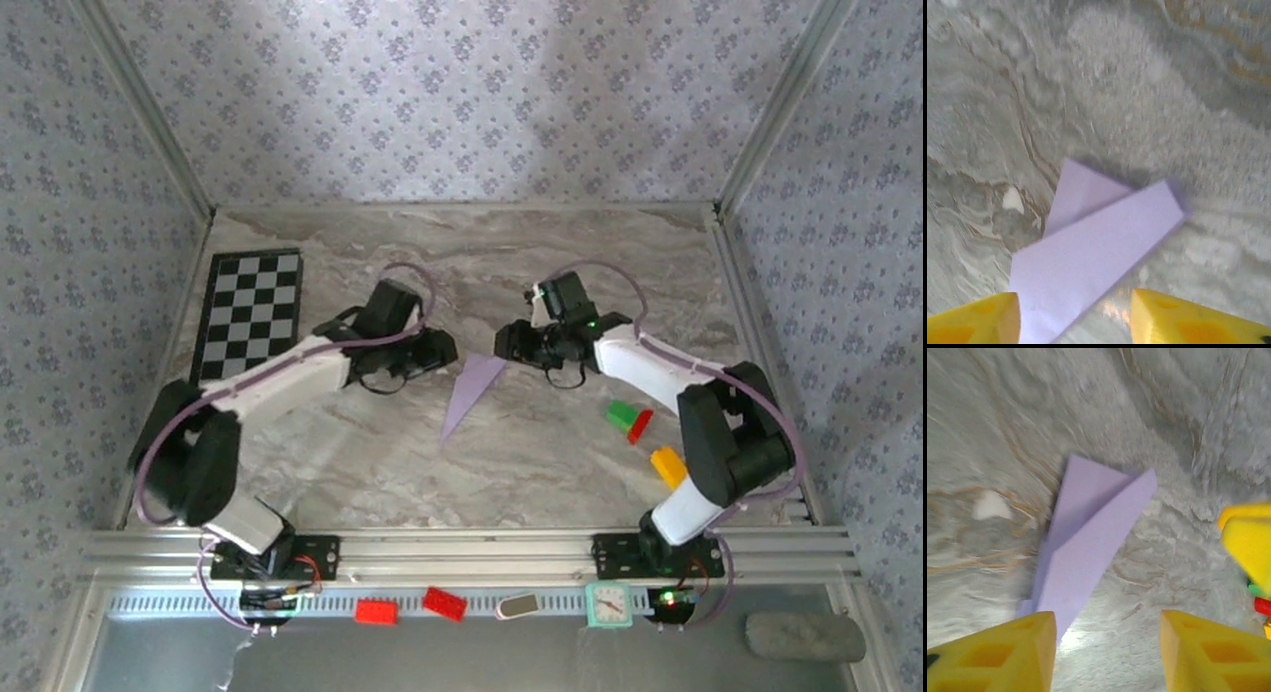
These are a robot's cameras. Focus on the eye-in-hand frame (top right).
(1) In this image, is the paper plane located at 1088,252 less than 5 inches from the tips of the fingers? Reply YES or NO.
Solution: YES
